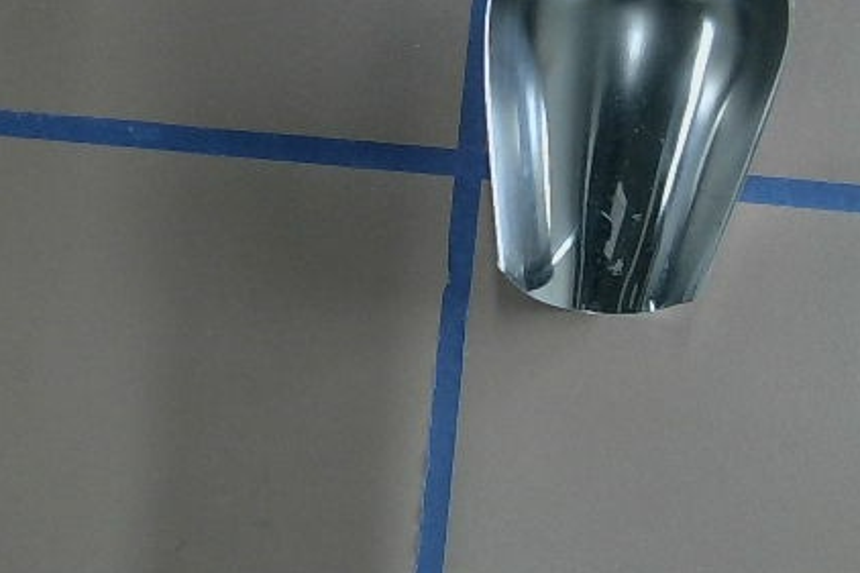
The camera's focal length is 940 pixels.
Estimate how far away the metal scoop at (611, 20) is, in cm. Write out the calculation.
True size ~ 9.6 cm
Edges: (488, 13), (787, 31)
Apparent size = sqrt((787 - 488)**2 + (31 - 13)**2) = 300 px
Depth = focal length * true size / apparent size = 940 * 9.6 / 300 = 30.1 cm
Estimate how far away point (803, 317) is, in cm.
33.9
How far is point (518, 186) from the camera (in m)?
0.322
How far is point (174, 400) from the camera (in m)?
0.350
